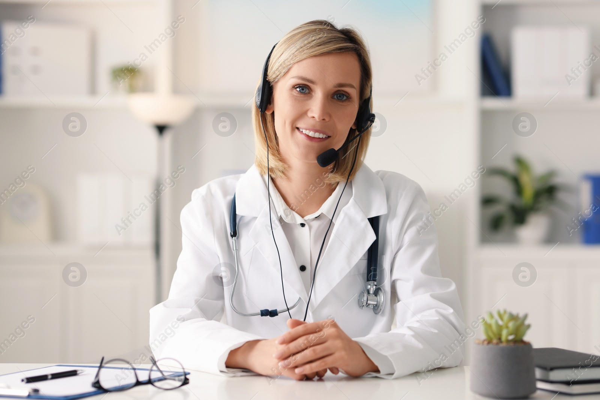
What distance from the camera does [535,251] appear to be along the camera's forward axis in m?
2.64

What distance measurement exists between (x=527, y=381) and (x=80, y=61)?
2.72 metres

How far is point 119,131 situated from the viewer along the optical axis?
9.77ft

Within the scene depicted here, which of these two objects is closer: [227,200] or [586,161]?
[227,200]

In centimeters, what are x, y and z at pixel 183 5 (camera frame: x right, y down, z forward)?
(-62, -104, 287)

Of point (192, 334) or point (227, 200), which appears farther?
point (227, 200)

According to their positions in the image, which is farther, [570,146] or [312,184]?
[570,146]

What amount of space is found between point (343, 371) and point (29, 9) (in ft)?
9.29

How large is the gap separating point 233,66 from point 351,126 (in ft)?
4.81

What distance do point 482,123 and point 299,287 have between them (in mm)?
1857

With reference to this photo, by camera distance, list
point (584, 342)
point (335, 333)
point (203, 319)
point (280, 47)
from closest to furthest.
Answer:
1. point (335, 333)
2. point (203, 319)
3. point (280, 47)
4. point (584, 342)

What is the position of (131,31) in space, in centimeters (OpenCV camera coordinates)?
(-92, -92, 295)

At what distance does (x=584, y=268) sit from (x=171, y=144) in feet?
7.08

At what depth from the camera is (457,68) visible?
277 centimetres

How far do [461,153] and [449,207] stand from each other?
0.95 feet

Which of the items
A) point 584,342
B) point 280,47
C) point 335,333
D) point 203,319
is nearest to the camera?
point 335,333

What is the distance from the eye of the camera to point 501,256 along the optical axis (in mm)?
2639

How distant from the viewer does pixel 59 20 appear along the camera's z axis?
9.73ft

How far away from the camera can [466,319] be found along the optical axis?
267 cm

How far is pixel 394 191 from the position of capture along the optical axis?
1602 mm

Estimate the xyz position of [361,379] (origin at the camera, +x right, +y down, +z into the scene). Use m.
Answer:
(0.12, 0.36, 1.06)

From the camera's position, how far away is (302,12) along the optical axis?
290 cm

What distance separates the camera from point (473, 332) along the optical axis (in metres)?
2.72
